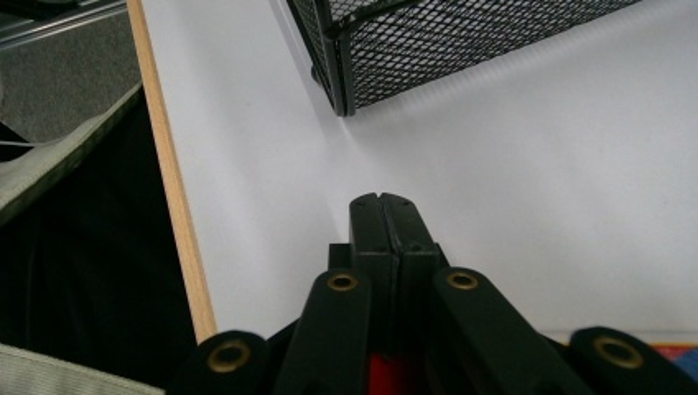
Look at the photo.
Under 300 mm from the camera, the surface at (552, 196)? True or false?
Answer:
true
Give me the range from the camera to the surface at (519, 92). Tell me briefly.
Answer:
The surface at (519, 92) lies at roughly 152 mm from the camera.
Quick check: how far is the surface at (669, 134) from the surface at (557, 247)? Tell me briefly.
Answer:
The straight-line distance between the surface at (669, 134) and the surface at (557, 247) is 68 mm.
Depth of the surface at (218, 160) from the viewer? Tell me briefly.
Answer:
Measured from the camera, the surface at (218, 160) is 152 mm away.
